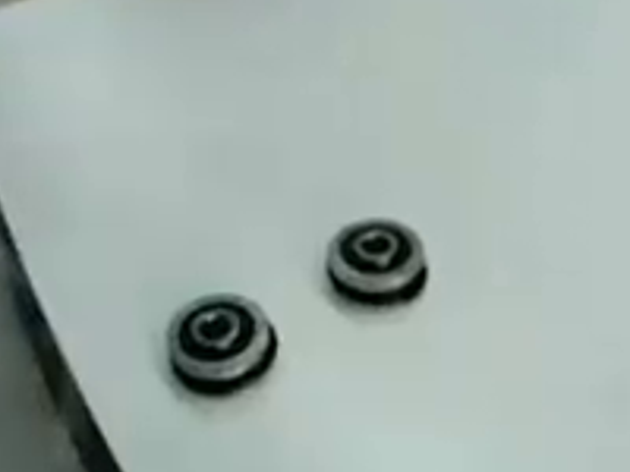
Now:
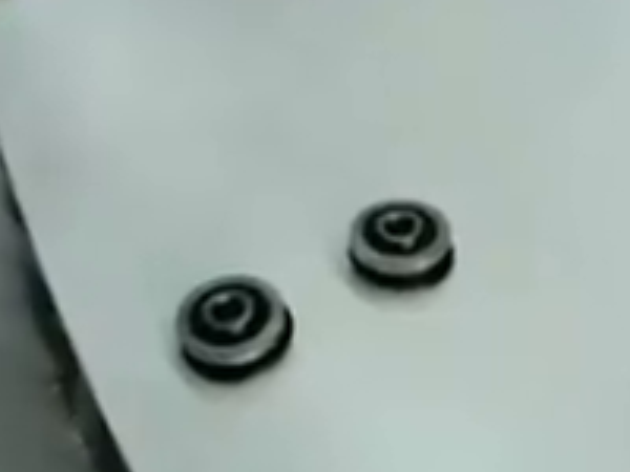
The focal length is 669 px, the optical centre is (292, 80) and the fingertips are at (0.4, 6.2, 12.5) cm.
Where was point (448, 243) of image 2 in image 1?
[422, 261]
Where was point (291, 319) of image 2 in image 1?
[275, 335]
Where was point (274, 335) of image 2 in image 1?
[259, 351]
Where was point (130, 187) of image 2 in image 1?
[114, 205]
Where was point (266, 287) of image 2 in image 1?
[250, 306]
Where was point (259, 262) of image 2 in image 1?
[243, 281]
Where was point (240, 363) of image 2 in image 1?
[228, 377]
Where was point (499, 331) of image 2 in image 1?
[475, 346]
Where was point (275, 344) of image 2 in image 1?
[261, 359]
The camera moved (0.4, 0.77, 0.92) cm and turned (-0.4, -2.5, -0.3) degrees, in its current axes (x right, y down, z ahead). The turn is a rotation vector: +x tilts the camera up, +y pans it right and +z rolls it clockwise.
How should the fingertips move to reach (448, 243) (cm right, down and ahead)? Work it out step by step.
Match in image 1: (422, 261)
Lens distortion: too large to triangulate
Depth by eye ≈ 25.0 cm
Right of the camera ≈ 6.1 cm
Down from the camera ≈ 6.4 cm
From the fingertips = (right, down, depth) − fingertips = (6.1, 6.4, 25.0) − (0.4, 6.2, 12.5) = (5.7, 0.2, 12.5) cm
Between the fingers? no
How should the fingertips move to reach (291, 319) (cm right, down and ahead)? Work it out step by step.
Match in image 1: (275, 335)
Lens distortion: too large to triangulate
Depth by eye ≈ 23.5 cm
Right of the camera ≈ 0.0 cm
Down from the camera ≈ 8.8 cm
From the fingertips = (right, down, depth) − fingertips = (0.0, 8.8, 23.5) − (0.4, 6.2, 12.5) = (-0.4, 2.6, 11.0) cm
Between the fingers? no
